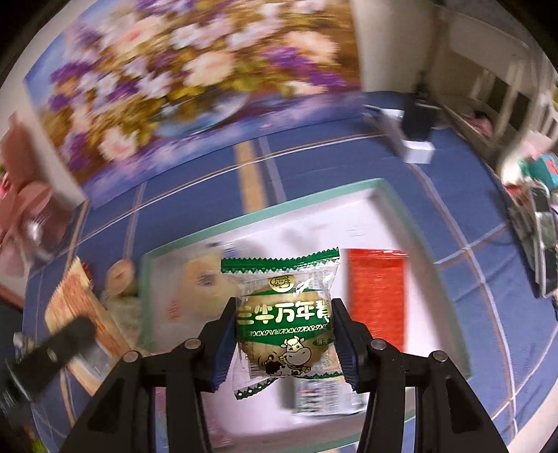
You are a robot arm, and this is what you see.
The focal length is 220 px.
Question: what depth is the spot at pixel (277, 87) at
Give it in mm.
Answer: 291 mm

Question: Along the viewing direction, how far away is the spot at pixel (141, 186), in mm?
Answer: 347 mm

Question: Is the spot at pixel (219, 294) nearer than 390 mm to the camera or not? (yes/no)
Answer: Yes

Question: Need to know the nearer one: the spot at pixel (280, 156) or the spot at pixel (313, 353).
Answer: The spot at pixel (313, 353)

